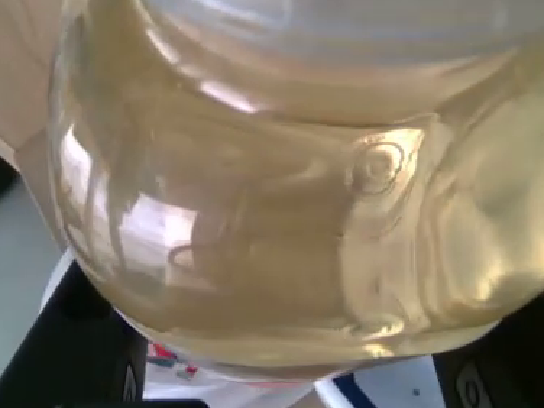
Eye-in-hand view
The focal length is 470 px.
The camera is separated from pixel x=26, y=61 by 0.629m.
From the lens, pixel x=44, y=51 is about 0.634m away.
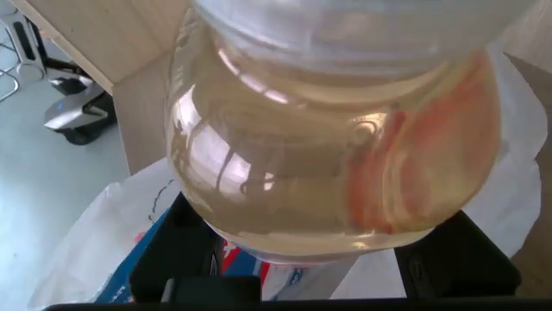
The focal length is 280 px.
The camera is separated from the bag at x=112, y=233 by 0.230m.
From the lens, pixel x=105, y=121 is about 1.640m away.
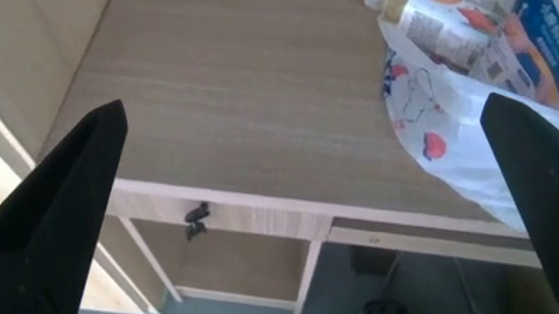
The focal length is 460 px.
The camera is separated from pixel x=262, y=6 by 0.597m.
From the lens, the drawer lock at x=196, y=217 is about 0.504m away.
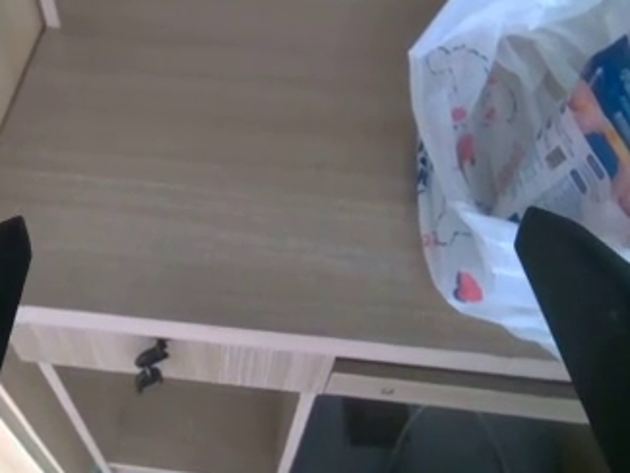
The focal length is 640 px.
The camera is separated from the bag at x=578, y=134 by 0.484m.
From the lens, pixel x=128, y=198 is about 0.513m away.
